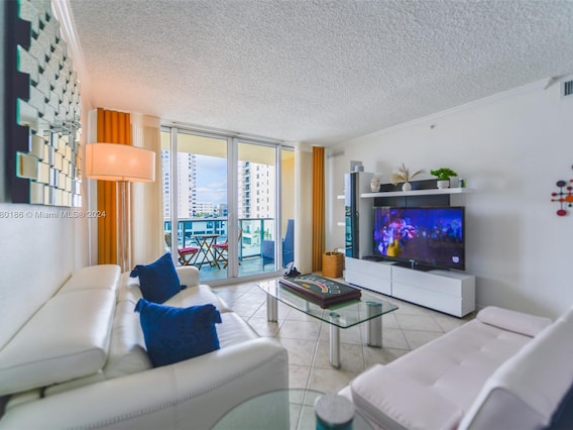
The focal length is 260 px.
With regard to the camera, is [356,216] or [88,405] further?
[356,216]

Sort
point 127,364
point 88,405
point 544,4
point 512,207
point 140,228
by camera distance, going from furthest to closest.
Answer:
1. point 140,228
2. point 512,207
3. point 544,4
4. point 127,364
5. point 88,405

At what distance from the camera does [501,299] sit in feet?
8.81

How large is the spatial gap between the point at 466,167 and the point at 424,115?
86cm

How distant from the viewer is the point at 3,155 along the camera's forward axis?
978 mm

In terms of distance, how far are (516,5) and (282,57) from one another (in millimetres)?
1512

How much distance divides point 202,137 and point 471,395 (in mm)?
4102

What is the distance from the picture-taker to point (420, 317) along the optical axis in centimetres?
271

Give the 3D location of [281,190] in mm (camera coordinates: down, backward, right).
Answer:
(-443, -4733, -68)

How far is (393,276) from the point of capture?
3257mm

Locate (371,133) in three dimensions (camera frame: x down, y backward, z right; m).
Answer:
(-1.29, -4.11, 1.36)

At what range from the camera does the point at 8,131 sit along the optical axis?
99cm

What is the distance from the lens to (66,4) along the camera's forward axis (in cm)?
163

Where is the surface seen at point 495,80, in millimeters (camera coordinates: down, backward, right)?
(-1267, -2380, 1973)

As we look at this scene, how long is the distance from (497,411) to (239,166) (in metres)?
4.12

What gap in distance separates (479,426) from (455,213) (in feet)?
8.93

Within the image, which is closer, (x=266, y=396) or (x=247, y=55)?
(x=266, y=396)

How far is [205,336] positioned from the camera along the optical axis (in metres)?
1.12

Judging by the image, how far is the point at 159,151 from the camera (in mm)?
3490

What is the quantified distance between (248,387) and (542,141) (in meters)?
3.26

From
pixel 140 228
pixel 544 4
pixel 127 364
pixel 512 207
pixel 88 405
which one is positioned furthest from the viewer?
pixel 140 228

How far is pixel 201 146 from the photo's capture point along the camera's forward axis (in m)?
4.10
